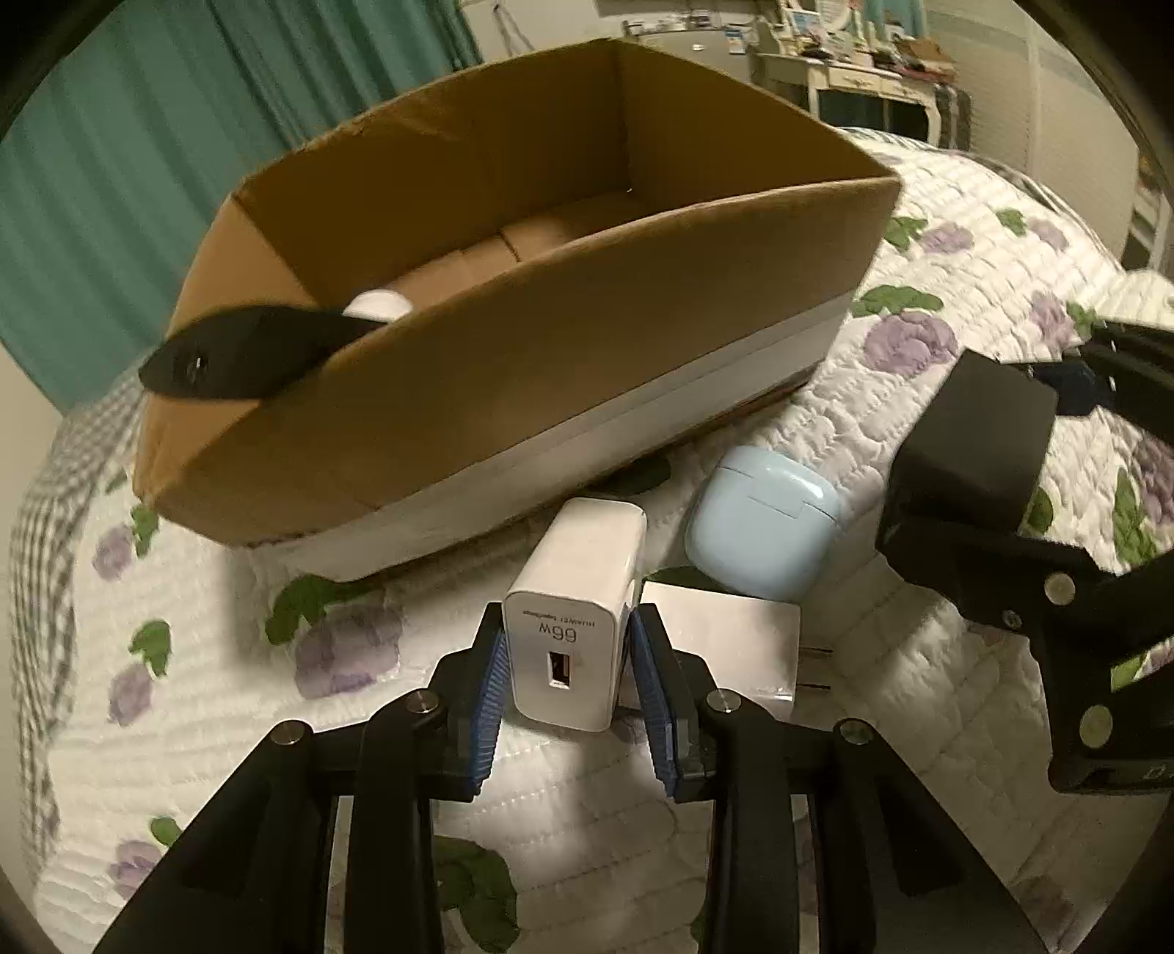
Actual length of the white charger at (569, 604), please. No need to be exact.
It measures roughly 7 cm.
How much is the width of the white charger at (569, 604)? No need to be exact.
3 cm or so.
Depth-wise, which is further back, the white charger at (569, 604) or the cardboard box at (625, 243)?
The white charger lies farther out.
So how far is the cardboard box at (625, 243) from the white charger at (569, 604)? No need to be exact.
The distance is about 7 cm.
